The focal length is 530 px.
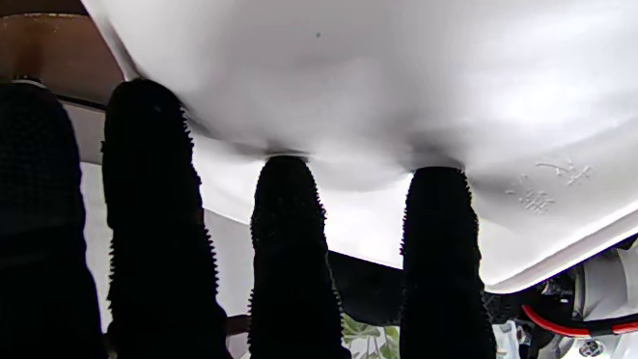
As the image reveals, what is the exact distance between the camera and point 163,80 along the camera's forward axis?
0.329ft

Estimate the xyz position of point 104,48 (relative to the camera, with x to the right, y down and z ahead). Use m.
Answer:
(-0.112, -0.068, 0.263)

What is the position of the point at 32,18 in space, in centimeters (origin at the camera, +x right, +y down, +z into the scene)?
(-13.3, -7.5, 23.0)

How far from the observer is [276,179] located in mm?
121

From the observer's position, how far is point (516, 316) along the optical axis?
287mm

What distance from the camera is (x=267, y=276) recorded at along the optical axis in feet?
0.36

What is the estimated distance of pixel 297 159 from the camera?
0.408ft

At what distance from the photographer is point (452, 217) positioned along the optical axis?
116mm

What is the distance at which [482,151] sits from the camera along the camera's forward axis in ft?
0.40

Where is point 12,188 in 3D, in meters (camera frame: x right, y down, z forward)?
(-0.045, 0.001, 0.073)

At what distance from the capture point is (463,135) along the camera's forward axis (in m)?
0.12

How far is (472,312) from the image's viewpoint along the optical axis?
0.348 ft
